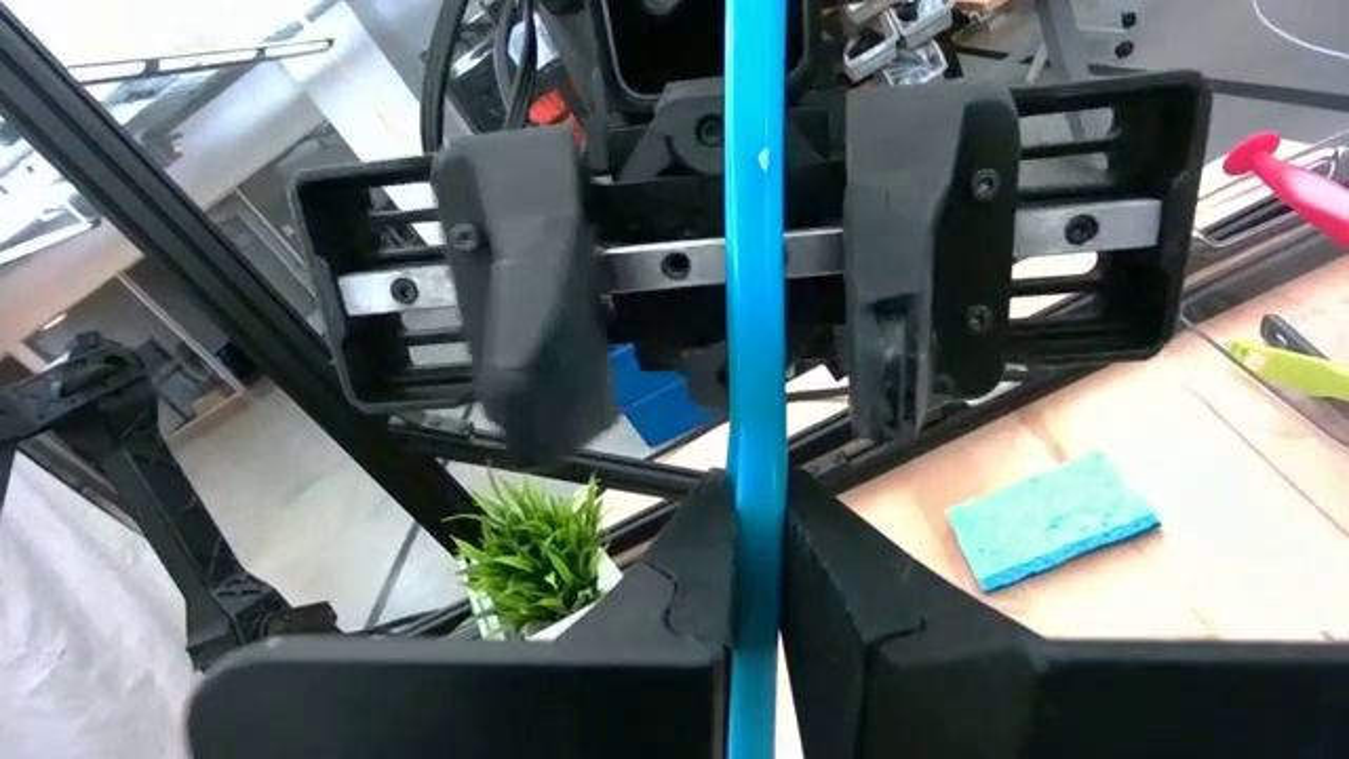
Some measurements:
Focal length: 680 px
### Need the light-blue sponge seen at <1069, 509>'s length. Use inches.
3.9 inches

